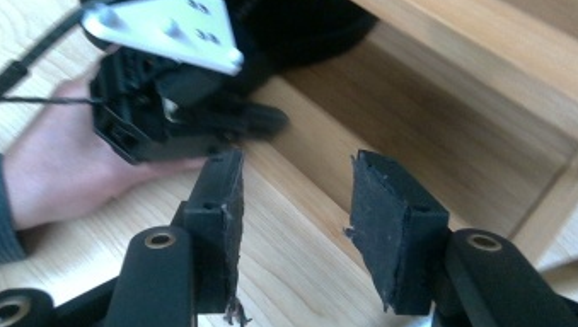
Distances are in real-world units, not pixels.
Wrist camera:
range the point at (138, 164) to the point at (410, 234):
17 centimeters
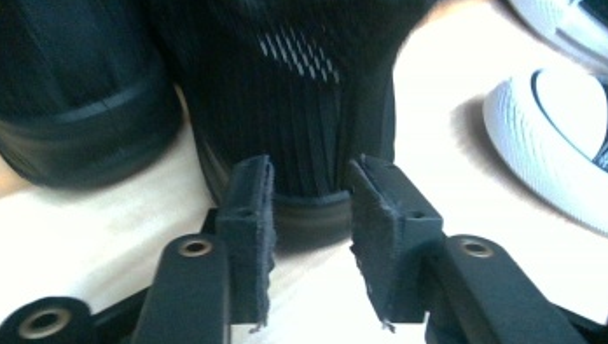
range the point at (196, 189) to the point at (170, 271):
13 centimeters
